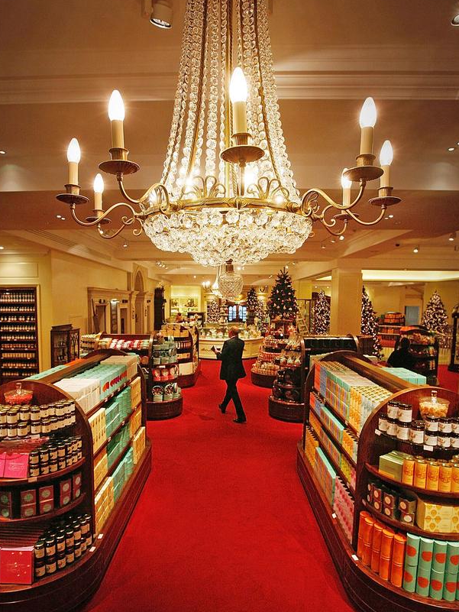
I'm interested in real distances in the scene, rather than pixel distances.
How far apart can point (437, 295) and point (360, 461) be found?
616 inches

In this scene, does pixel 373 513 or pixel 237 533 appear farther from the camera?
pixel 237 533

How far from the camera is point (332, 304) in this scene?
13105 mm

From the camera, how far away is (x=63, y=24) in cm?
285

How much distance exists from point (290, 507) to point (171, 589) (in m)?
1.58

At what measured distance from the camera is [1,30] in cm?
291

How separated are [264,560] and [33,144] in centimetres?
533

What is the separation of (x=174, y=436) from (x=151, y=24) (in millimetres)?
5345

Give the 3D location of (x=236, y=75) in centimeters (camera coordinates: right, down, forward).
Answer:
(3, -91, 134)

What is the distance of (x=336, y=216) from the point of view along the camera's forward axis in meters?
2.33

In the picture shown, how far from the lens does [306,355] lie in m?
6.45

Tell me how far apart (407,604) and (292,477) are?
2221 millimetres

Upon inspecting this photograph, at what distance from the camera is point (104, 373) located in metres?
3.38

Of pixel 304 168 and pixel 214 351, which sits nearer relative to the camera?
pixel 304 168

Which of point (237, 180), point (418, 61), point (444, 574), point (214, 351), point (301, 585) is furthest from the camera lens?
point (214, 351)

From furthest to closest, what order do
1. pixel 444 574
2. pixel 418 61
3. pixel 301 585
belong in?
pixel 418 61, pixel 301 585, pixel 444 574

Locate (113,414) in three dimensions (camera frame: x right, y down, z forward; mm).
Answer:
(-1126, 1051, 3271)

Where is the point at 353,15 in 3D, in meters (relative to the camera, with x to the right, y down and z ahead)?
(1.01, -2.35, 2.77)

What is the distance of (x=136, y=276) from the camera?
16429mm

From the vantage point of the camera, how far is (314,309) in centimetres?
1980

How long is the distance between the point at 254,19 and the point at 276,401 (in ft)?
19.4

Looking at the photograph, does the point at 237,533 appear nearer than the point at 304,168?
Yes

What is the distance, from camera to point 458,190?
4641mm
